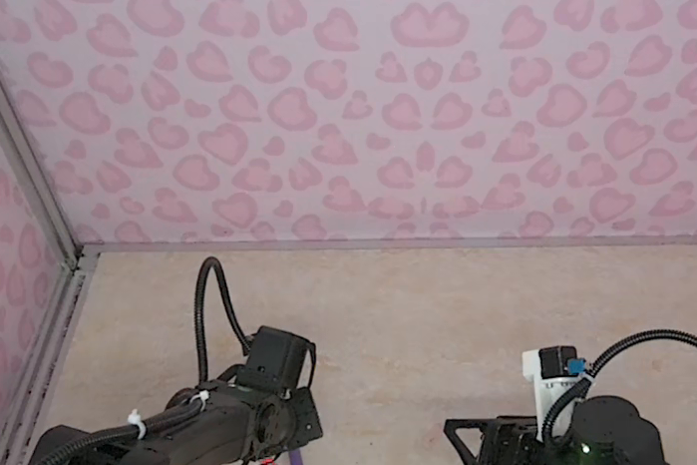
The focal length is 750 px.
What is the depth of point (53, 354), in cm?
112.5
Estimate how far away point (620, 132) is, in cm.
110.8
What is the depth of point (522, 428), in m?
0.712
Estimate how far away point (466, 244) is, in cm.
123.9
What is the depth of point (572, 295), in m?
1.170
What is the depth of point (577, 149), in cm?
113.6
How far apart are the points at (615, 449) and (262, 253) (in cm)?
76.0
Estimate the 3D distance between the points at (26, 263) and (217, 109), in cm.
39.2
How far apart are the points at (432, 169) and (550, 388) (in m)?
0.527
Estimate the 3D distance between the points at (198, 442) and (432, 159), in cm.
67.2
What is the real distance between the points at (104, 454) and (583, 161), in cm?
86.2
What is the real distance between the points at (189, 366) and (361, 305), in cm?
27.1
